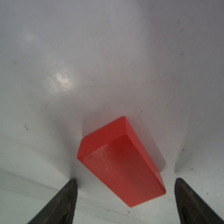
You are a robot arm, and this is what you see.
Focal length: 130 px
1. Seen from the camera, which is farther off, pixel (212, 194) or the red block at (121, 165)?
pixel (212, 194)
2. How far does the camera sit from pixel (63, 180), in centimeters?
9.7 centimeters
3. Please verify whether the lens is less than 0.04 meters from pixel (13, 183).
no
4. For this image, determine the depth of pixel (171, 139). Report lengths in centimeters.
8.1 centimeters
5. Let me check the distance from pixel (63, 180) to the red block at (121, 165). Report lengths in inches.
2.1 inches
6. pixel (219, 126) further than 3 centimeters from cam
yes
